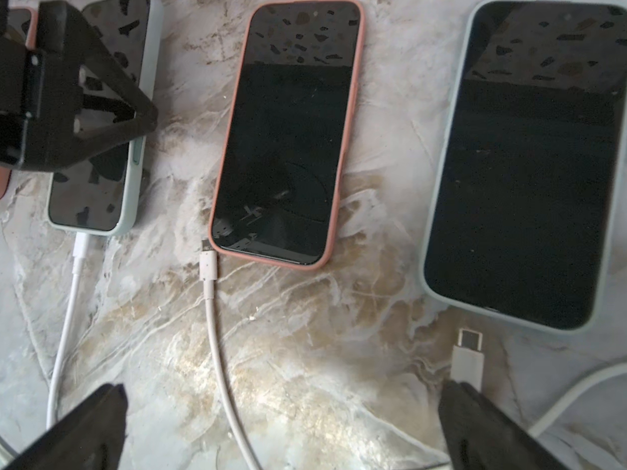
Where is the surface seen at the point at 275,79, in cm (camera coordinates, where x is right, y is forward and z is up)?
(-2.3, 19.5, 8.7)

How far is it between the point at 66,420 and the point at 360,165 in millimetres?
161

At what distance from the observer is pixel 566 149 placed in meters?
0.164

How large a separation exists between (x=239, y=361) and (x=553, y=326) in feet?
0.502

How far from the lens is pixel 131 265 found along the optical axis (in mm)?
213

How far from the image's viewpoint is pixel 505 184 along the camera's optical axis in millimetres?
168

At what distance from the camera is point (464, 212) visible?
0.170 metres

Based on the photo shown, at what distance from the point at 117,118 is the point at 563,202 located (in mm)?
240

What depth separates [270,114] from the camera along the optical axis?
19.3cm

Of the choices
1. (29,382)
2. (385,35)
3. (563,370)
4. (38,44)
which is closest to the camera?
(38,44)

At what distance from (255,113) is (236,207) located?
0.054 metres

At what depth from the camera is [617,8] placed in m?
0.165

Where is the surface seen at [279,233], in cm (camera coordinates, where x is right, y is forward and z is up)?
(-1.9, 18.6, 0.2)

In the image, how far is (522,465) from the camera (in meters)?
0.073

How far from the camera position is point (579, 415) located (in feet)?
0.537

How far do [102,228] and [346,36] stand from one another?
0.187 m

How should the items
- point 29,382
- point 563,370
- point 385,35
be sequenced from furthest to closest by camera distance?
point 29,382 → point 385,35 → point 563,370

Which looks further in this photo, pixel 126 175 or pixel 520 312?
pixel 126 175

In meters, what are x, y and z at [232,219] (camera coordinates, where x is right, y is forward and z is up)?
(-0.048, 0.192, 0.009)

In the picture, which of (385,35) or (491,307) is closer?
(491,307)

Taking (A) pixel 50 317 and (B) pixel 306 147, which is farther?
(A) pixel 50 317

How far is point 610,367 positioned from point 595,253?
1.82 inches

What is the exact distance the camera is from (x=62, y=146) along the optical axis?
0.137 meters
